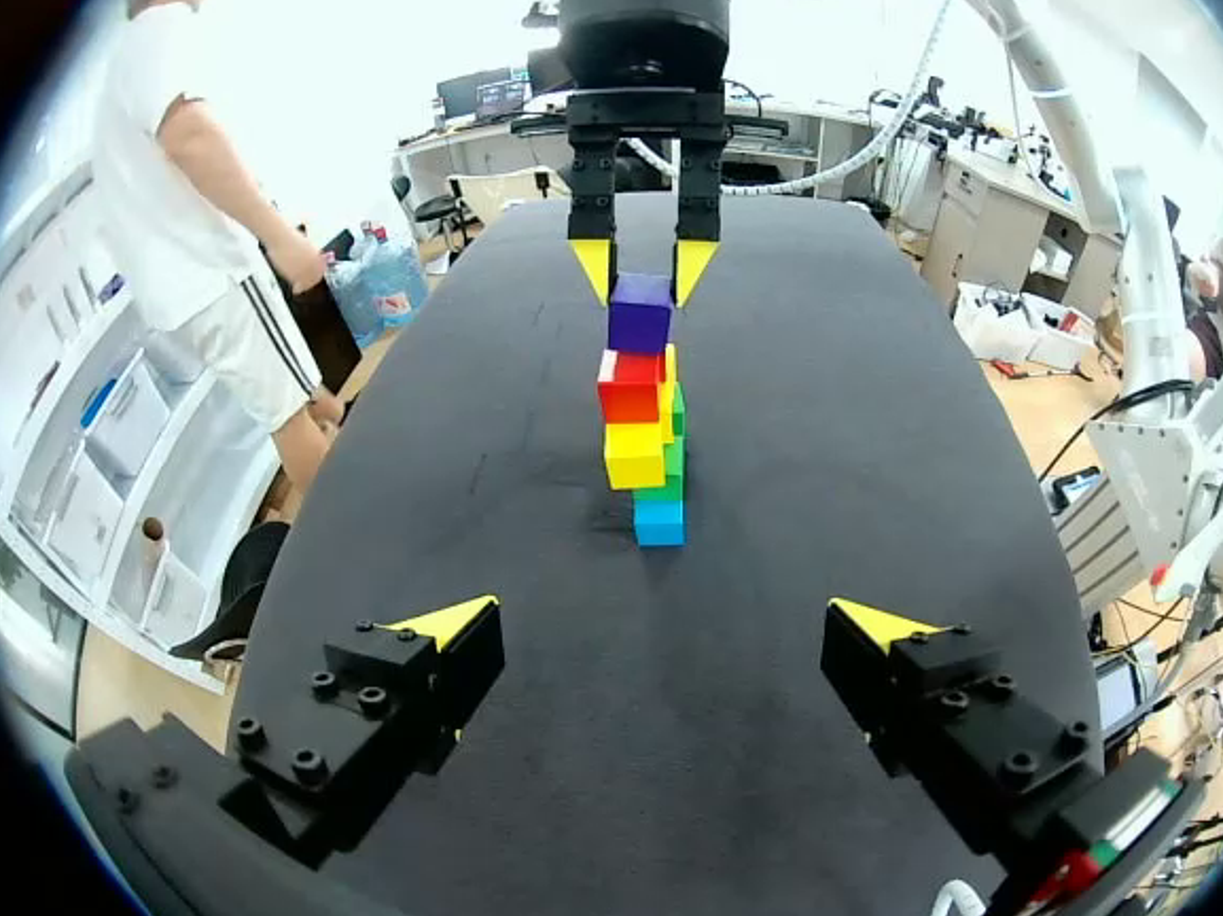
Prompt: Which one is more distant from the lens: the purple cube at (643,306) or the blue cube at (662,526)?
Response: the blue cube

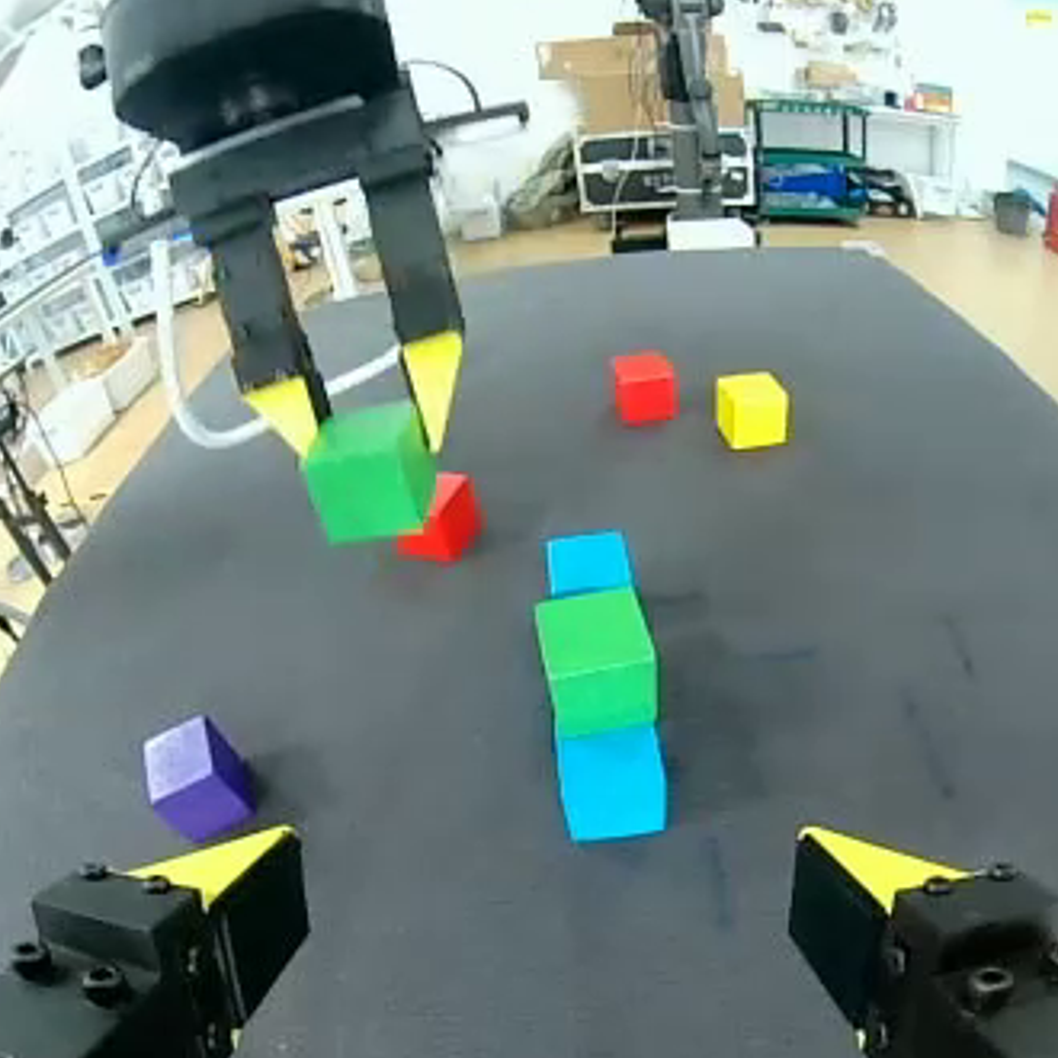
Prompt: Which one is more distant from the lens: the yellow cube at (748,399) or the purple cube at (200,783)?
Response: the yellow cube

